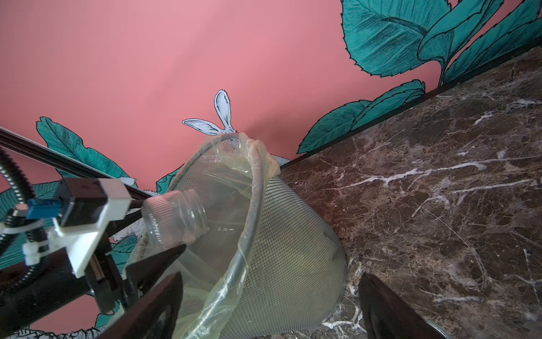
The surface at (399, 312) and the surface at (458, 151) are 40 centimeters apart.
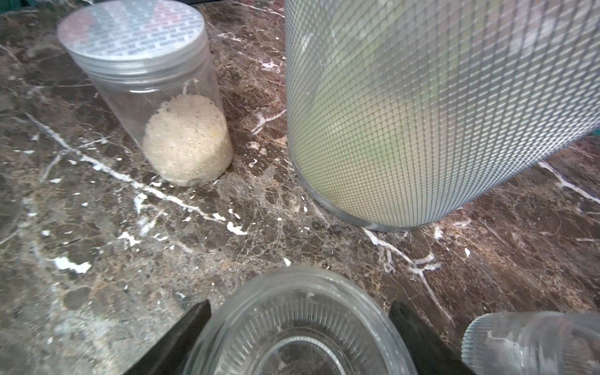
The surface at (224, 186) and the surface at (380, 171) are 16 centimeters apart.
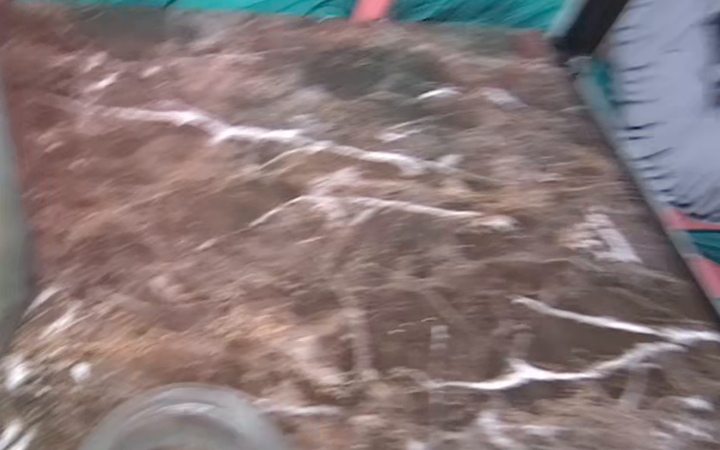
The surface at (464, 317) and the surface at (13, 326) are 25 centimeters apart.
